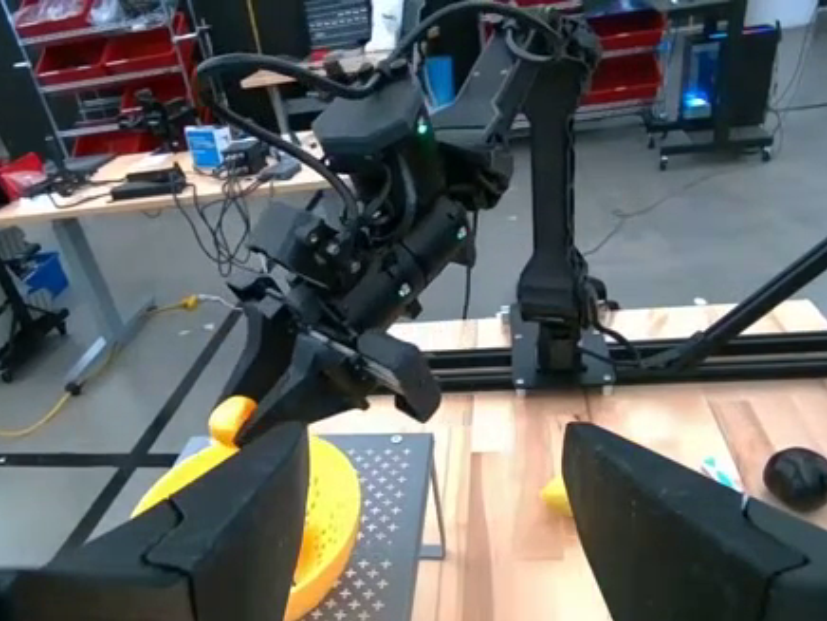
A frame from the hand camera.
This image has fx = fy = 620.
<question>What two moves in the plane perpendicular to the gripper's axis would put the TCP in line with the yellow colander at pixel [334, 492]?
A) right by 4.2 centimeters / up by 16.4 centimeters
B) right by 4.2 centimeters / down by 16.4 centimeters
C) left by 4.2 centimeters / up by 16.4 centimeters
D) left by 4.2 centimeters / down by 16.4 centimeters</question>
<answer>D</answer>
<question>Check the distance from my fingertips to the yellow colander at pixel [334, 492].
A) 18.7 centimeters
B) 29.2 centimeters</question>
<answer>B</answer>
